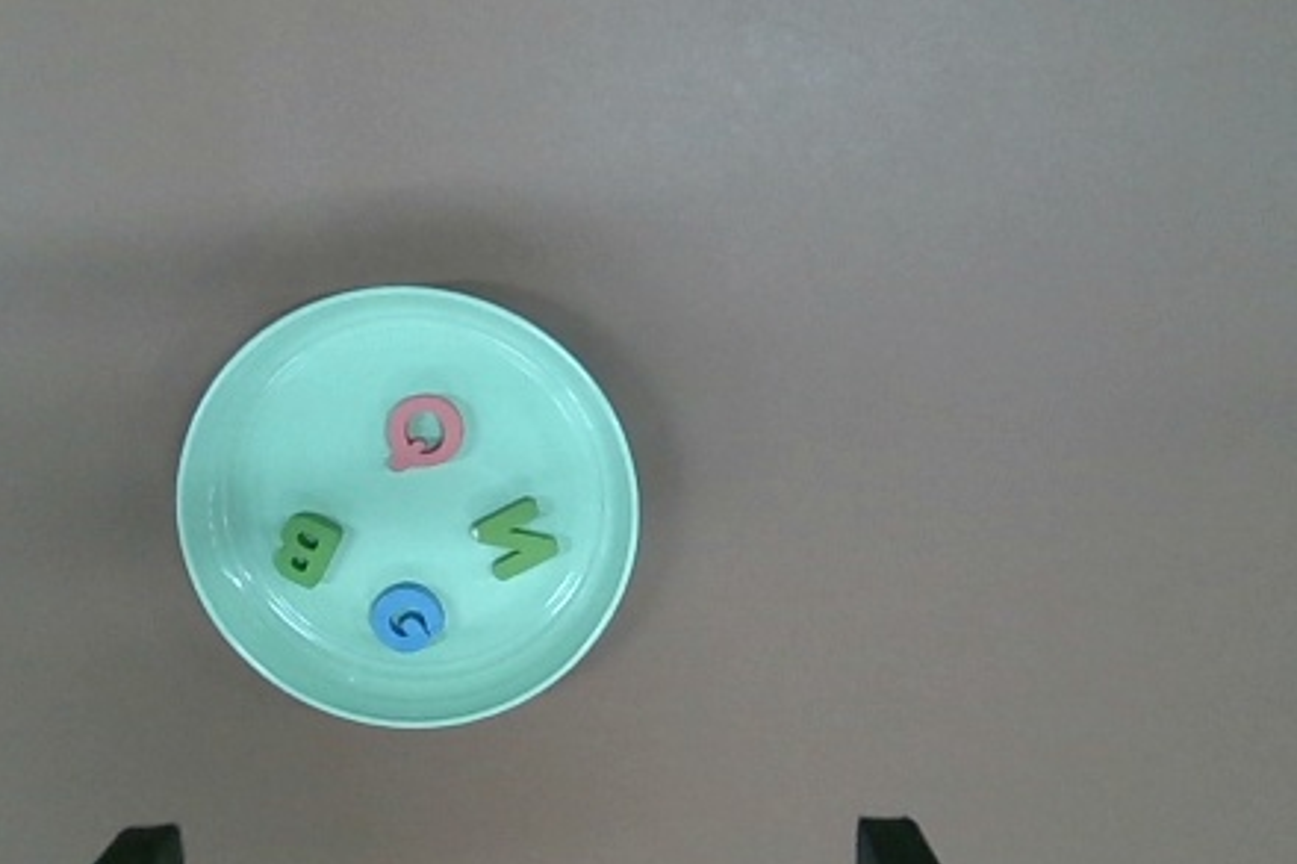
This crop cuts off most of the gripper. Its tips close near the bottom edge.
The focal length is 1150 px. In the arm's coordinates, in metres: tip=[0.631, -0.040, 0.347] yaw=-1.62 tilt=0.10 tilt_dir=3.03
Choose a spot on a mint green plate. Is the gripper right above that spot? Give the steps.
Mint green plate: at (331, 496)
Going straight down, the gripper lands at: (567, 399)
Gap right in the picture ≈ -0.106 m
Gap up in the picture ≈ -0.043 m
Picture right, in the arm's axes = (cos(yaw), sin(yaw)) = (cos(-1.62), sin(-1.62)) = (-0.049, -0.999)
Picture up, in the arm's axes = (-sin(yaw), cos(yaw)) = (0.999, -0.049)
Move = gap right * picture right + gap up * picture up = -0.106 * (-0.049, -0.999) + (-0.043) * (0.999, -0.049) = (-0.038, 0.108) m
Target = tip + move = (0.631, -0.040) + (-0.038, 0.108) = (0.593, 0.068) m
Length of the move = sqrt((-0.038)^2 + 0.108^2) = 0.114 m
Lined up (within 0.02 m)? 0.114 >= 0.02, so no
